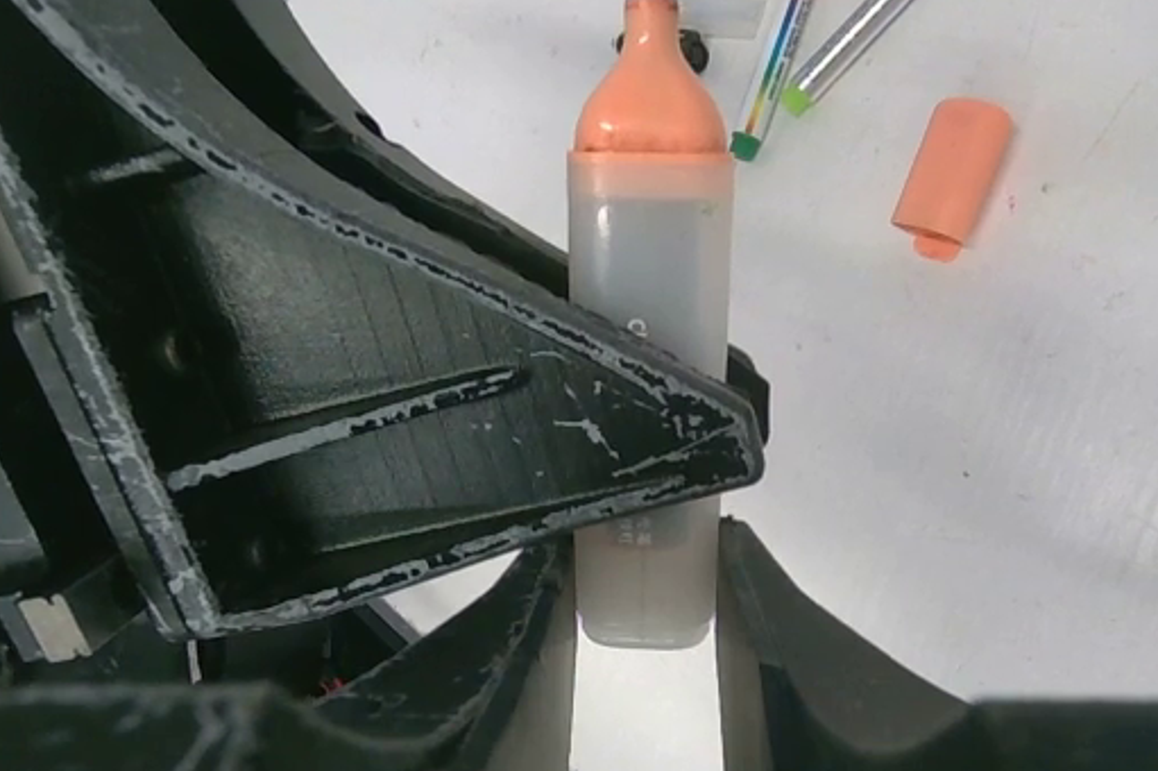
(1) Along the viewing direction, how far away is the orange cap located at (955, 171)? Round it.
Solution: 25 cm
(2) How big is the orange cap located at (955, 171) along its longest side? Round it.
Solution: 5 cm
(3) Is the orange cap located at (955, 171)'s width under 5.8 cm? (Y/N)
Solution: Y
